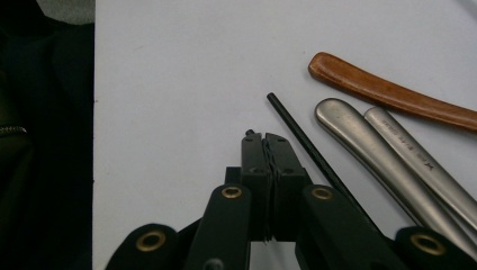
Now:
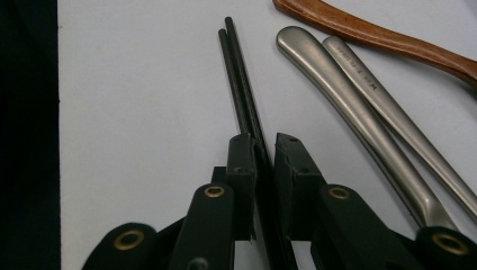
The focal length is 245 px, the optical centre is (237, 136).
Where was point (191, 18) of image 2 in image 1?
[224, 89]
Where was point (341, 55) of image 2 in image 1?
[387, 129]
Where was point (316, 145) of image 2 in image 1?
hidden
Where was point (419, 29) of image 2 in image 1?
[472, 96]
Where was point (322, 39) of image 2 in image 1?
[364, 111]
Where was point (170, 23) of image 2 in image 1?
[203, 94]
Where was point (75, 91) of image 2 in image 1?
[109, 170]
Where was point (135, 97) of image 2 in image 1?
[169, 177]
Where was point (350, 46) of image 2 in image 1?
[395, 117]
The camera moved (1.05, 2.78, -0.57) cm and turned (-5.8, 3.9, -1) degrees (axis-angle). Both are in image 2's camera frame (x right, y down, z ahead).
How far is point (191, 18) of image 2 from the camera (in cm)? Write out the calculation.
In image 1: (224, 89)
Lens distortion: small
With the camera's turn undone = (224, 89) rotated by (5.8, -3.9, 1) degrees = (208, 62)
Disparity in y = 62 - 18 = 44 px
Pixels from centre = 62 - 136 = -74 px
Depth = (focal length * move down - pixels from centre * move ahead) / disparity = (245 * 2.78 - (-74) * (-0.57)) / 44 = (681.1 - 42.18) / 44 = 638.92 / 44 = 14.5 cm
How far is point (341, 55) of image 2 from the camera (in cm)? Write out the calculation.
In image 1: (387, 129)
Lens distortion: small
With the camera's turn undone = (387, 129) rotated by (5.8, -3.9, 1) degrees = (366, 107)
Disparity in y = 107 - 55 = 52 px
Pixels from centre = 107 - 136 = -29 px
Depth = (focal length * move down - pixels from centre * move ahead) / disparity = (245 * 2.78 - (-29) * (-0.57)) / 52 = (681.1 - 16.53) / 52 = 664.57 / 52 = 12.8 cm
